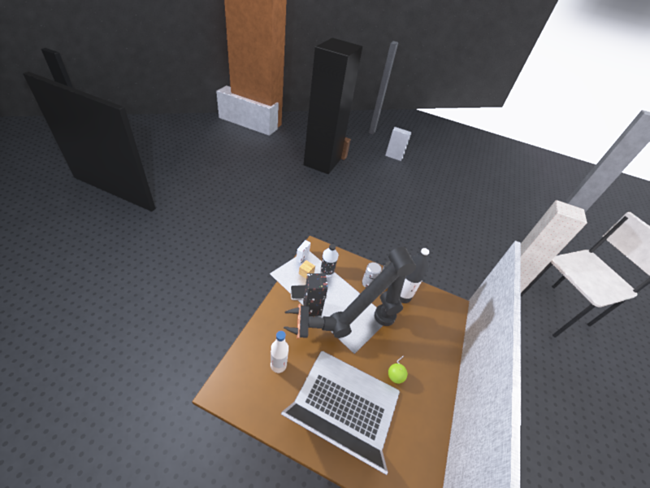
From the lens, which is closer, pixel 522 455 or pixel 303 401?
pixel 303 401

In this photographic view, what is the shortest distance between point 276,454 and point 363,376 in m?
0.891

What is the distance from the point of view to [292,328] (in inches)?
48.88

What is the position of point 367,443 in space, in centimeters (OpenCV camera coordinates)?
(14.0, 65.4, 108.6)

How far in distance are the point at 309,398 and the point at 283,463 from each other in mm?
838

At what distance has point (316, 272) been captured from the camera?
158.7 centimetres

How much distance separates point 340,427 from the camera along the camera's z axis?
1121mm

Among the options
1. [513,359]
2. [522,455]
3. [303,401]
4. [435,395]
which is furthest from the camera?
[522,455]

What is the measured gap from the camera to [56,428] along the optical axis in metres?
1.709

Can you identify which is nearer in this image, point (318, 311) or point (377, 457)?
point (377, 457)

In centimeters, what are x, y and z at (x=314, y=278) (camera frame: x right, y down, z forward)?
(-4.3, 13.6, 130.4)

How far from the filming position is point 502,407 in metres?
0.892

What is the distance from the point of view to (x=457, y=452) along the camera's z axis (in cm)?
105.4

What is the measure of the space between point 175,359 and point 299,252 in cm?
113.7

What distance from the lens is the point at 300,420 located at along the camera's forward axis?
971 millimetres

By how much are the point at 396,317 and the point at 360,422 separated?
1.489ft

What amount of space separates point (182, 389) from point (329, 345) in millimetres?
1112

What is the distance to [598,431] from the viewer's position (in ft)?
6.780

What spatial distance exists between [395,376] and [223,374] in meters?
0.631

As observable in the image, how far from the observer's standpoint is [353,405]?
1175mm

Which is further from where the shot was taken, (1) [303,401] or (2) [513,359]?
(1) [303,401]

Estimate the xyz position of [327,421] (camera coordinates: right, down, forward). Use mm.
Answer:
(10, 596, 1112)

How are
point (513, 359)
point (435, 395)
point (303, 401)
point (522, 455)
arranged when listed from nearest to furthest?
1. point (513, 359)
2. point (303, 401)
3. point (435, 395)
4. point (522, 455)
